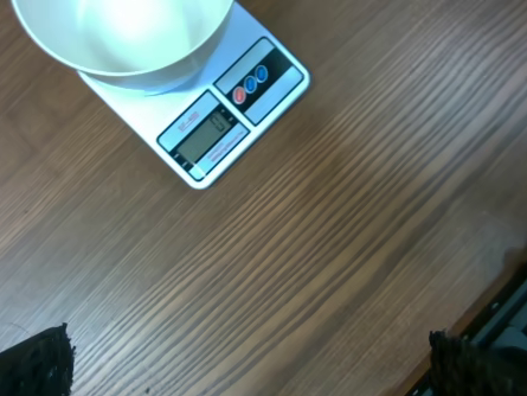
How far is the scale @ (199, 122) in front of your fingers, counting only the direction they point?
27.7 cm

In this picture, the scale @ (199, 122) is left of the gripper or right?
left

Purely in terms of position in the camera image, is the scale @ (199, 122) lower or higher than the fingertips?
higher

